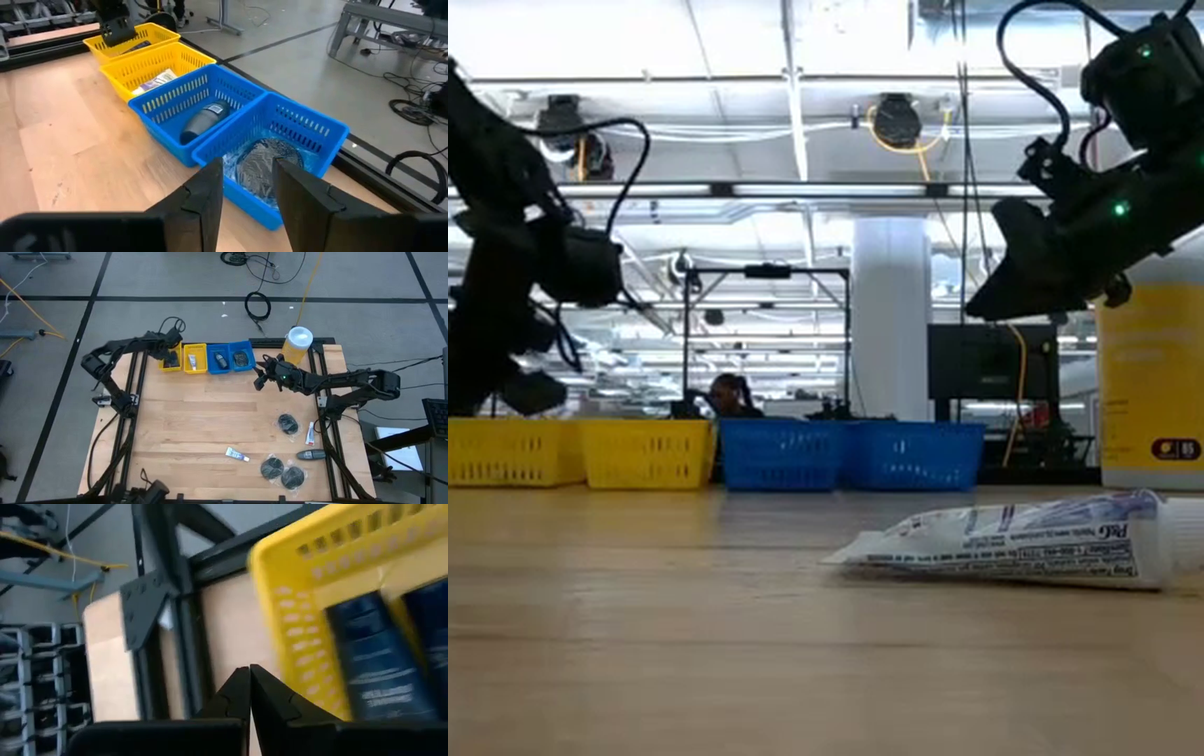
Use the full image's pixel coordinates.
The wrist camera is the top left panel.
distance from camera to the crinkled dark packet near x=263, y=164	28.5 centimetres
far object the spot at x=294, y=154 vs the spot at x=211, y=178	The spot at x=294, y=154
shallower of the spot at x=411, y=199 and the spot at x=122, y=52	The spot at x=411, y=199
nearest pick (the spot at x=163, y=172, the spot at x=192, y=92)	The spot at x=163, y=172
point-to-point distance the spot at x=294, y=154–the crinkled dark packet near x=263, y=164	4.7 centimetres
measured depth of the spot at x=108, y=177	27.4 centimetres
